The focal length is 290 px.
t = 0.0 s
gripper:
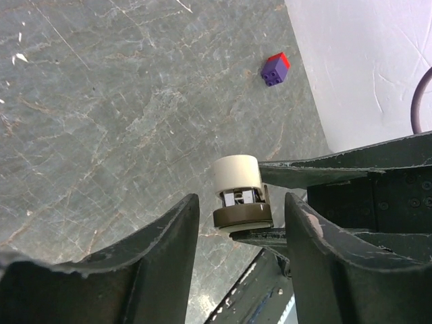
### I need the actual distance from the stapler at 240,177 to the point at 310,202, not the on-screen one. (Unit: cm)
approx. 9 centimetres

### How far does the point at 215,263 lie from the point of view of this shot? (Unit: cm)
approx. 38 centimetres

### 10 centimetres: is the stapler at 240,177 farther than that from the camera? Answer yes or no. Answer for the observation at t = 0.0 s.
yes

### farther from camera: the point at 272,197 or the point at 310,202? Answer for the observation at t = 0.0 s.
the point at 272,197

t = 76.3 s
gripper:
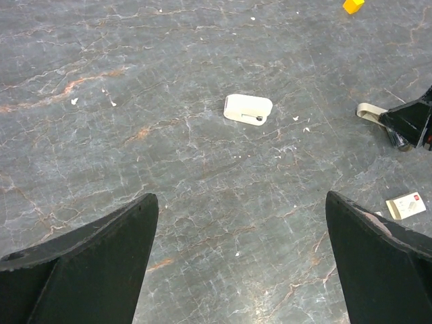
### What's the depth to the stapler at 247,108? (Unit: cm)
approx. 41 centimetres

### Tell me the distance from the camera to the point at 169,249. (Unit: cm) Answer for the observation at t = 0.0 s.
approx. 9 centimetres

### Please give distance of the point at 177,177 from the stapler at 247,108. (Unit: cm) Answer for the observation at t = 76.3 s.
approx. 14 centimetres

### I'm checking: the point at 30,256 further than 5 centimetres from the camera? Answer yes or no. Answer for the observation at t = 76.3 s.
yes

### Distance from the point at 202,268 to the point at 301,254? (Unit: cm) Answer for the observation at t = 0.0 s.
approx. 28 centimetres

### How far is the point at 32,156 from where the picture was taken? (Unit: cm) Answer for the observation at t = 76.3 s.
approx. 36 centimetres

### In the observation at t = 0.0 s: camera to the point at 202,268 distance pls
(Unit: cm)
approx. 37 centimetres

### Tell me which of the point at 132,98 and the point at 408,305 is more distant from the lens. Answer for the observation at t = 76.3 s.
the point at 132,98

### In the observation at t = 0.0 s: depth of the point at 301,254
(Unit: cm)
approx. 11 centimetres

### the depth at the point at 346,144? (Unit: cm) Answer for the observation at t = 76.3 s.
approx. 45 centimetres

